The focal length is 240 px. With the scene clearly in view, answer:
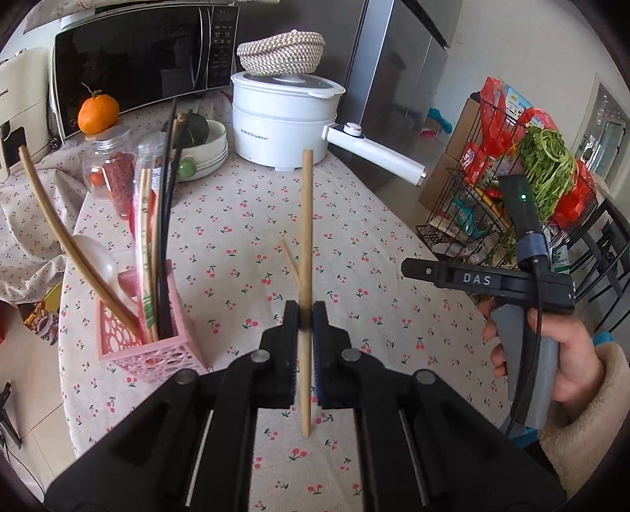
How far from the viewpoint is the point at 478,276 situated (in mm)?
142

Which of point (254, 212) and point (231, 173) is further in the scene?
point (231, 173)

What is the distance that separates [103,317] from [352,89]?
0.655 metres

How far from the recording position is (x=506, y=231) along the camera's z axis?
1.000 feet

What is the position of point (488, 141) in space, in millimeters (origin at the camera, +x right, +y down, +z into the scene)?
(362, -209, 339)

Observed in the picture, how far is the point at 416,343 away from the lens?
0.267 meters

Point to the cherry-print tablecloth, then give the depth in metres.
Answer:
[244, 220], 0.369 metres

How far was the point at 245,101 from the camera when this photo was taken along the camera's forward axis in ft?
1.222

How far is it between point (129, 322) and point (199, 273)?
0.133m

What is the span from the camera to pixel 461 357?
253 millimetres

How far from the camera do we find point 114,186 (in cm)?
27.2

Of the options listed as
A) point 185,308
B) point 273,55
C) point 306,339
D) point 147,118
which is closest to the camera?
point 306,339

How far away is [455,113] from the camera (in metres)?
1.895

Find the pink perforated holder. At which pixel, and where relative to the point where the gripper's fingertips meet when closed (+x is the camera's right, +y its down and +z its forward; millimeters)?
(130, 338), offset (-162, 50, 41)

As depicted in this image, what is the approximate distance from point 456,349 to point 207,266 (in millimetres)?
355

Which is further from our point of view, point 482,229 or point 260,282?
point 482,229

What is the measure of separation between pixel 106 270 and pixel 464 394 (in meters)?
0.411

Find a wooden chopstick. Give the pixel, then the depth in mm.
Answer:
(306, 244), 138 mm

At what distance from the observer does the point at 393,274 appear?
34.4 centimetres

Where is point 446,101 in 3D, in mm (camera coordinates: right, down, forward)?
(1502, -1550, 1895)
